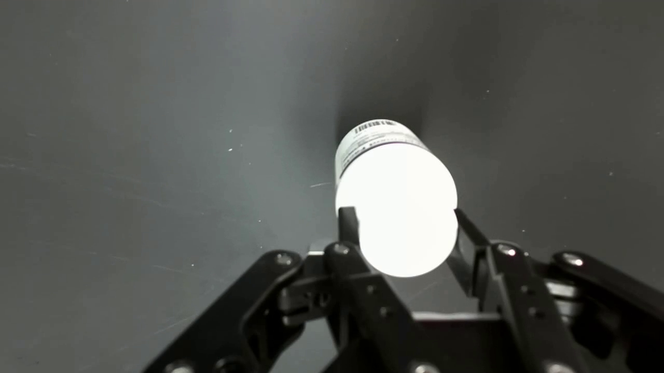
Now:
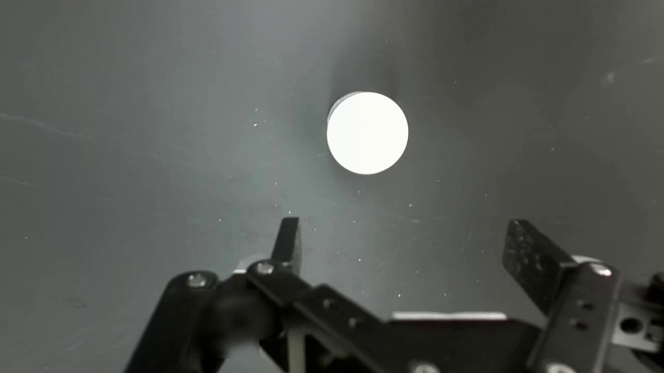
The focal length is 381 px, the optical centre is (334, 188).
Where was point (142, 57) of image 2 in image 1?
[82, 66]
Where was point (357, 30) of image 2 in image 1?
[358, 26]
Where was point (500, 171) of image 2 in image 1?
[541, 202]
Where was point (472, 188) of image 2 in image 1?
[505, 223]
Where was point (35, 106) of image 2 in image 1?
out of view
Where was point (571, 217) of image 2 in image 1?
[627, 255]
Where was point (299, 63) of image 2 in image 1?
[283, 71]
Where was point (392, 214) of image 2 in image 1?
hidden
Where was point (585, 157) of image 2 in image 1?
[650, 182]
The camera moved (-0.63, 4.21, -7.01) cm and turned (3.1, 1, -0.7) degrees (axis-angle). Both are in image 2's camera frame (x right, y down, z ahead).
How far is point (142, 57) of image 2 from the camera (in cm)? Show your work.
Match in image 1: (82, 66)
Lens distortion: small
Without the rotation = (82, 66) rotated by (-3.1, -1, 0.7) degrees = (78, 84)
Disparity in x = 78 - 142 = -64 px
Pixels from centre = 78 - 334 = -256 px
Depth = (focal length × move right - pixels from centre × move ahead) / disparity = (381 × (-0.63) - (-256) × (-7.01)) / (-64) = (-240.03 - 1794.56) / (-64) = -2034.59 / (-64) = 31.8 cm
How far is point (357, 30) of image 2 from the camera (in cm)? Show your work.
Match in image 1: (358, 26)
Lens distortion: small
Without the rotation = (358, 26) rotated by (-3.1, -1, 0.7) degrees = (353, 50)
Disparity in y = 50 - 30 = 20 px
Pixels from centre = 50 - 188 = -138 px
Depth = (focal length × move down - pixels from centre × move ahead) / disparity = (381 × 4.21 - (-138) × (-7.01)) / 20 = (1604.01 - 967.38) / 20 = 636.63 / 20 = 31.8 cm
